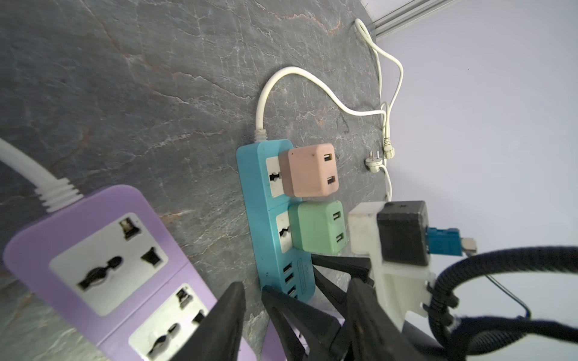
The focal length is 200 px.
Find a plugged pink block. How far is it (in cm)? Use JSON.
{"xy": [308, 164], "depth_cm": 16.7}
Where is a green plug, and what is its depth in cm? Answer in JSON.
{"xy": [316, 218], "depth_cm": 17.4}
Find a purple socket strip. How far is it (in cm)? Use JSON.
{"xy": [63, 228], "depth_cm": 8.7}
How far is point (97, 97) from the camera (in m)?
0.120
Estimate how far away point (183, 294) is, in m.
0.121
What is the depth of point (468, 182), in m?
0.494
